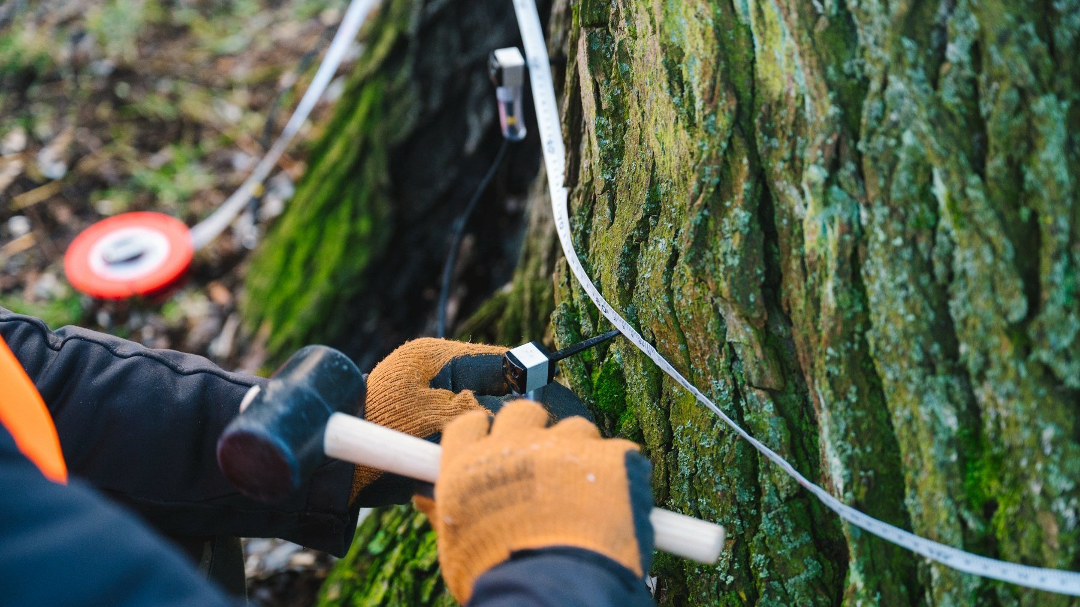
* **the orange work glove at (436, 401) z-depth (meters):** 0.665
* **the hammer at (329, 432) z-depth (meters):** 0.563
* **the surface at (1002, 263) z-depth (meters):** 0.472
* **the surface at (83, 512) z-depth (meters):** 0.463
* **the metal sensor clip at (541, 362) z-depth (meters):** 0.623
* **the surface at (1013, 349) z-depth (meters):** 0.475
